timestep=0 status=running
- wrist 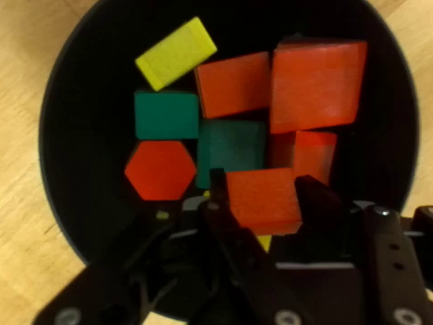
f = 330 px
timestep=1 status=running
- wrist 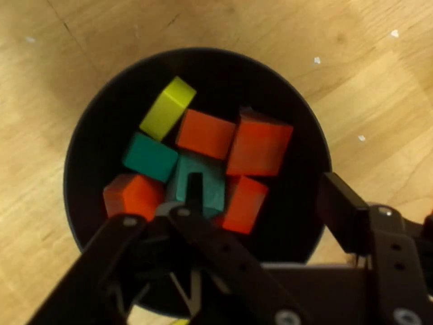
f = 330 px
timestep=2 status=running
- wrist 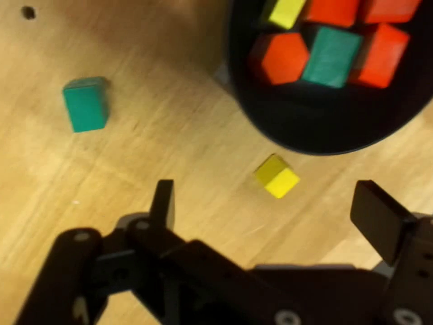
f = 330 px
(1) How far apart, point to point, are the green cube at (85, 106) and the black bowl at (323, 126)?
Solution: Around 7.2 inches.
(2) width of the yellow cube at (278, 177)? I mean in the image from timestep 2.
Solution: Around 1.4 inches.
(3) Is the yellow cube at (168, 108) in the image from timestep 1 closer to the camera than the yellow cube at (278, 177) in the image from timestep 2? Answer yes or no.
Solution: Yes.
